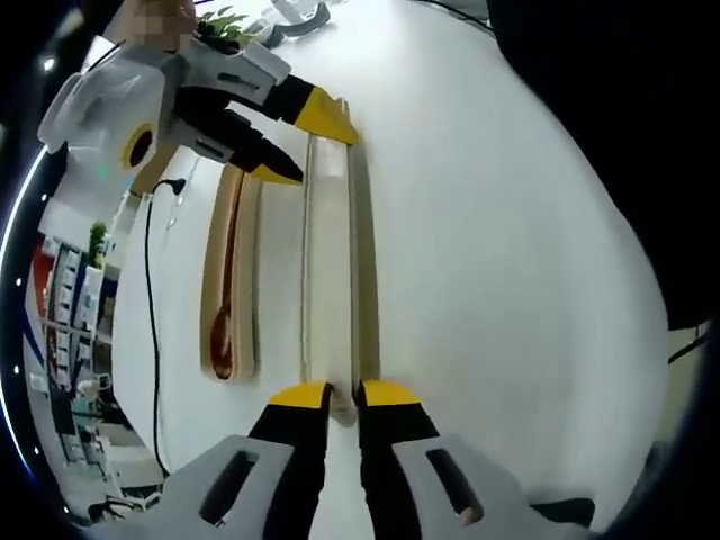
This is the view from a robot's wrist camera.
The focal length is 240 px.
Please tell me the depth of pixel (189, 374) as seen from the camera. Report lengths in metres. 0.204 metres
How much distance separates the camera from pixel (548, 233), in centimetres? 10.2 centimetres
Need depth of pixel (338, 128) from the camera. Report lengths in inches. 5.2 inches
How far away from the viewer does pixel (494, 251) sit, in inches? 4.5 inches
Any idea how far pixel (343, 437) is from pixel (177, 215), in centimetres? 43.5 centimetres
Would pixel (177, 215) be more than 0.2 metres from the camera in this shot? yes
